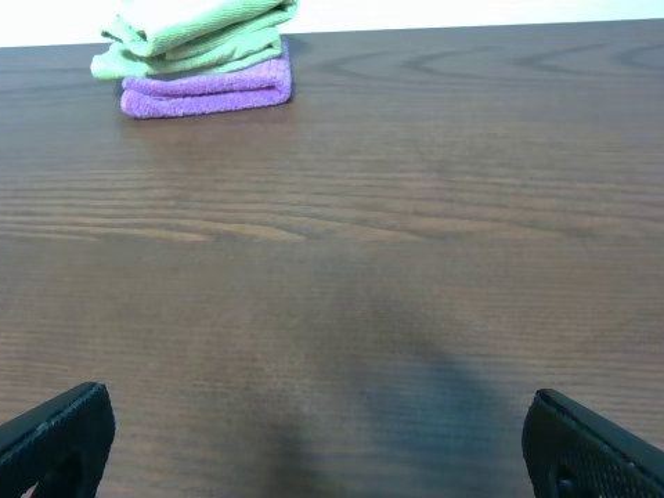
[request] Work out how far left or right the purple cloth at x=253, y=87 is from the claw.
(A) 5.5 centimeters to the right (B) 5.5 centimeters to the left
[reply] B
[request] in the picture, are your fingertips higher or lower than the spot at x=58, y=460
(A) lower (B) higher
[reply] B
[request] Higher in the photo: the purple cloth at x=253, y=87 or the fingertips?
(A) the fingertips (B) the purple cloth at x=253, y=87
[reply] B
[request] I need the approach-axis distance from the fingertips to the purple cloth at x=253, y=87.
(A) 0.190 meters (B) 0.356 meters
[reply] B
